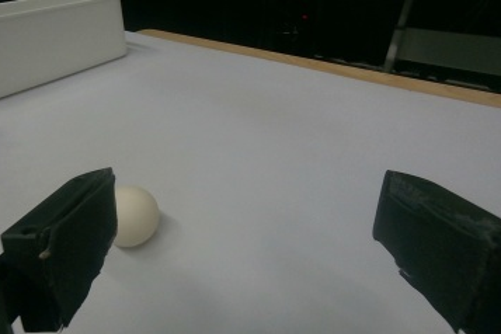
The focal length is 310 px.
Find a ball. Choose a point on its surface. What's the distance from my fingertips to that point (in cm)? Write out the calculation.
Where the fingertips would meet: pixel (238, 185), depth ≈ 11.2 cm
Ball: pixel (135, 215), depth ≈ 18.5 cm
Ahead = object depth - fingertip depth = 18.5 - 11.2 = 7.3 cm
Right of the fingertips ≈ -5.7 cm
Down from the fingertips ≈ 2.2 cm
Total distance = sqrt(ahead^2 + right^2 + down^2) = sqrt(7.3^2 + (-5.7)^2 + 2.2^2) = 9.5 cm
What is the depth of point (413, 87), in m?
0.417
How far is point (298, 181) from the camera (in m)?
0.258
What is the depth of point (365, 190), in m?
0.248
